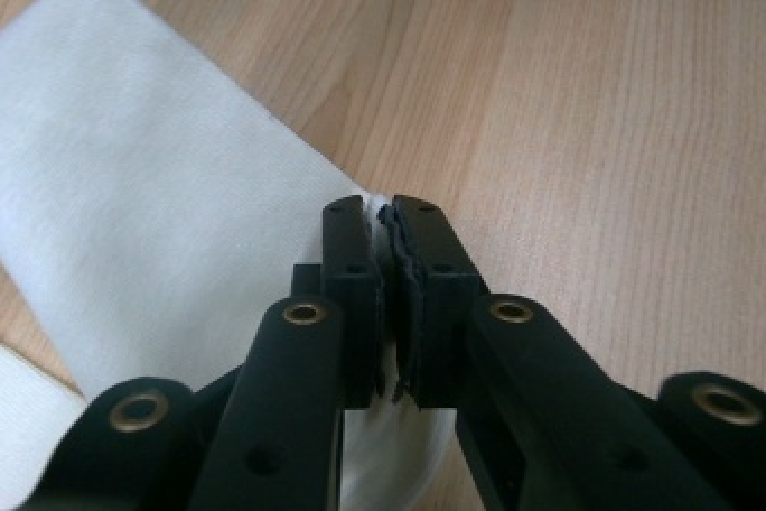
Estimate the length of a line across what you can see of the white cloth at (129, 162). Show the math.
Actual size ≈ 5.1 cm
Edges: (25, 297), (209, 61)
Size in the image = √((209 − 25)² + (297 − 61)²) = 299 px
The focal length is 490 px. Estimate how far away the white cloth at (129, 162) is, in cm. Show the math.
Depth = focal length × actual size / size in the image = 490 × 5.1 / 299 = 8.4 cm
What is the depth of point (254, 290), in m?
0.09
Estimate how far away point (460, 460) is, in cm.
9.0
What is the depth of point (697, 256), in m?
0.11
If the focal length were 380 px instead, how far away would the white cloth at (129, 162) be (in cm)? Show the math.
Depth = focal length × actual size / size in the image = 380 × 5.1 / 299 = 6.5 cm
